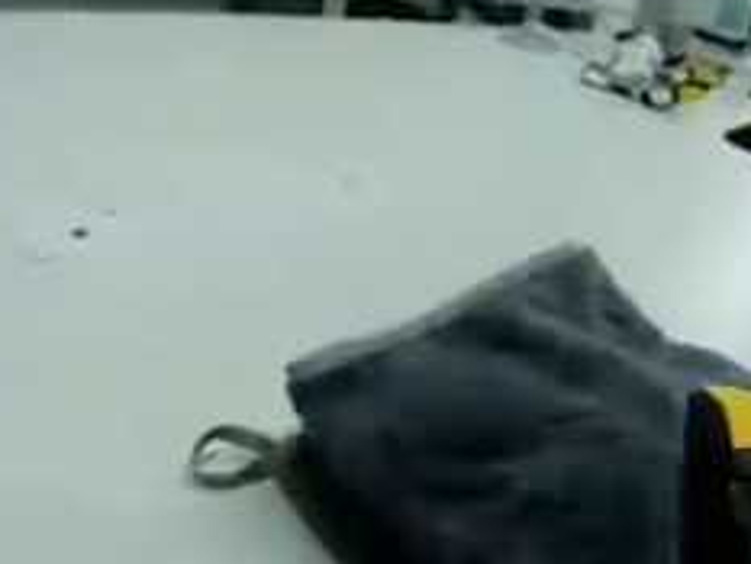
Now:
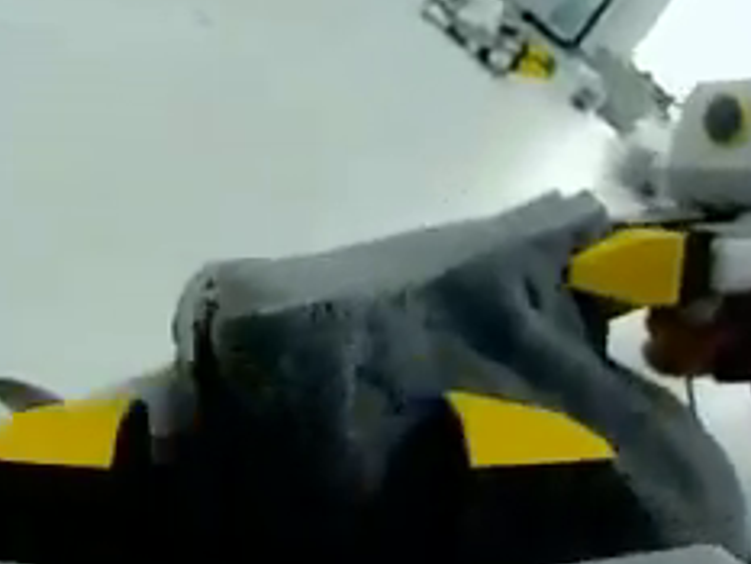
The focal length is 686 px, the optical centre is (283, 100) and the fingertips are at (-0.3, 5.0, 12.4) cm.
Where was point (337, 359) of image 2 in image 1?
[386, 386]
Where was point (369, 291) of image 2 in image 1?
[413, 336]
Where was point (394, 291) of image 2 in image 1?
[425, 333]
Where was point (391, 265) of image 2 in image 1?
[435, 303]
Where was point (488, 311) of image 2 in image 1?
[495, 326]
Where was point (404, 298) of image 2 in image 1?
[430, 336]
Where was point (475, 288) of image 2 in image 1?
[484, 316]
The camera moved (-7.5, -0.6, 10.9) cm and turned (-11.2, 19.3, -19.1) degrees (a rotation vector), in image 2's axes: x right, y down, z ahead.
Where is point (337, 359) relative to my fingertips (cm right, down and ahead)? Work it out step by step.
In image 1: (386, 386)
Lens distortion: significant, but it mostly cancels in the depth
Without the rotation = (386, 386) rotated by (11.2, -19.3, 19.1) degrees = (82, 224)
Shift in x = 82 − 337 = -255 px
Pixels from centre = 82 − 283 = -201 px
Depth = (focal length × move right − pixels from centre × move ahead) ÷ shift = (686 × (-7.5) − (-201) × 10.9) ÷ (-255) = (-5145 − (-2190.9)) ÷ (-255) = -2954.1 ÷ (-255) = 11.6 cm
Right of the camera ≈ 1.0 cm
Down from the camera ≈ 4.6 cm
From the fingertips = (right, down, depth) − fingertips = (1.0, 4.6, 11.6) − (-0.3, 5.0, 12.4) = (1.3, -0.4, -0.8) cm
Between the fingers? yes
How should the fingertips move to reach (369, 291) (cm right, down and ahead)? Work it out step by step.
In image 1: (413, 336)
Lens distortion: small
Without the rotation = (413, 336) rotated by (11.2, -19.3, 19.1) degrees = (123, 187)
Shift in x = 123 − 369 = -246 px
Pixels from centre = 123 − 283 = -160 px
Depth = (focal length × move right − pixels from centre × move ahead) ÷ shift = (686 × (-7.5) − (-160) × 10.9) ÷ (-246) = (-5145 − (-1744)) ÷ (-246) = -3401 ÷ (-246) = 13.8 cm
Right of the camera ≈ 1.8 cm
Down from the camera ≈ 4.0 cm
From the fingertips = (right, down, depth) − fingertips = (1.8, 4.0, 13.8) − (-0.3, 5.0, 12.4) = (2.1, -1.0, 1.4) cm
Between the fingers? maybe
